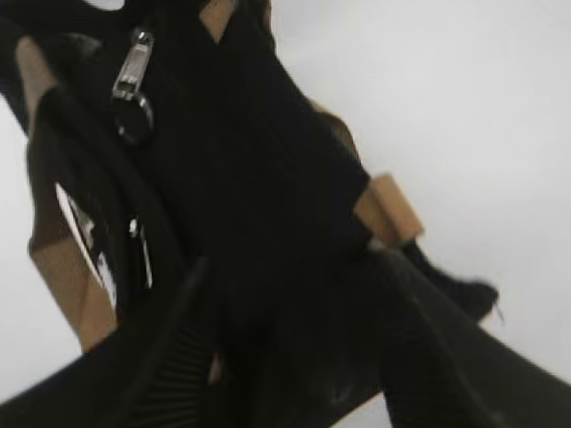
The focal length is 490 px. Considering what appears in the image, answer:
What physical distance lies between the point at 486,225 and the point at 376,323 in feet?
0.907

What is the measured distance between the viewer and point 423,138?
0.383 m

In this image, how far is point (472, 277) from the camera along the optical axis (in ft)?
1.153

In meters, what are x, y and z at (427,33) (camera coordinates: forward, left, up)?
(0.412, -0.122, 0.154)

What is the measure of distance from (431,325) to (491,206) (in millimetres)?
310

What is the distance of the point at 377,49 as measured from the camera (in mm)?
408

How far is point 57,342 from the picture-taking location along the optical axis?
0.342 m

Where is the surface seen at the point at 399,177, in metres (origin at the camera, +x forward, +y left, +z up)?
(0.374, -0.088, 0.028)

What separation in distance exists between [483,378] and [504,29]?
0.419m

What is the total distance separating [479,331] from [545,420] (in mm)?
26

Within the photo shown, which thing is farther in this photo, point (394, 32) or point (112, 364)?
point (394, 32)

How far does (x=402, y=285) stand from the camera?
0.099 metres

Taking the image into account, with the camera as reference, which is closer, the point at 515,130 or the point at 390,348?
the point at 390,348

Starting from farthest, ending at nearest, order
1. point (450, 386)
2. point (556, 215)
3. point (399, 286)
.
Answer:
1. point (556, 215)
2. point (399, 286)
3. point (450, 386)

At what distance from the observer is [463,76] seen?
0.399 meters

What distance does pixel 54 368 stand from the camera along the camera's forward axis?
0.338 metres

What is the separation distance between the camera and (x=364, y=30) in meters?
0.414

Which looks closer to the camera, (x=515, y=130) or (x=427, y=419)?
(x=427, y=419)

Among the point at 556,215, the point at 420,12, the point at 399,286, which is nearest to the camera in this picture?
the point at 399,286

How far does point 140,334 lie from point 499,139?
0.363m

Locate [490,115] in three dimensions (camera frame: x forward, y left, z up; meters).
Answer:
(0.388, -0.164, 0.079)

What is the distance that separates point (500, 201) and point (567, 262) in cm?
6.2

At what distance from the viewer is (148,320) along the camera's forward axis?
0.289 ft
